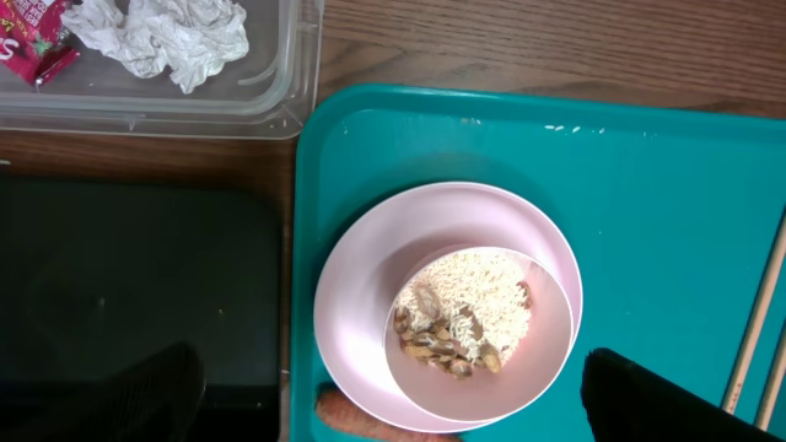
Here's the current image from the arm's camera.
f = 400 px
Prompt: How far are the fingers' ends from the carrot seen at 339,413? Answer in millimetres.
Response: 218 millimetres

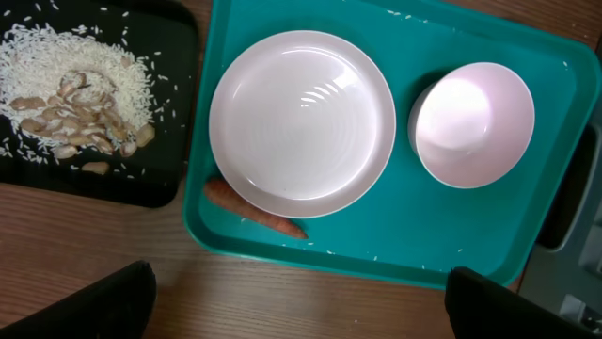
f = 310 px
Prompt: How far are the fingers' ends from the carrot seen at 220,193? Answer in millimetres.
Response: 233 millimetres

